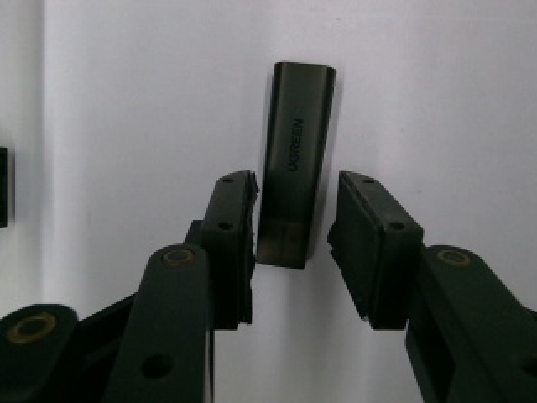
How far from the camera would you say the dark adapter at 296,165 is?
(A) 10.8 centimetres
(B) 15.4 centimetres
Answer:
A
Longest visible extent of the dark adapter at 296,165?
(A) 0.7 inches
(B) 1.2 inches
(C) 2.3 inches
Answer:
C
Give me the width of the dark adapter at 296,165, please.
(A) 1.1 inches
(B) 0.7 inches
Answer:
B
